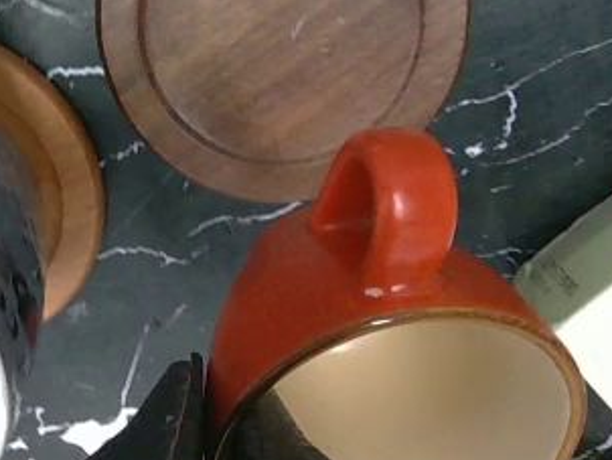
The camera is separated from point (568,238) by 23 centimeters.
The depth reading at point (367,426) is 15 centimeters.
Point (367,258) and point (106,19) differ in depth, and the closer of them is point (367,258).
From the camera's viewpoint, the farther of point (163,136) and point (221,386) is point (163,136).
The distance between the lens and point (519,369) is 14 centimeters.
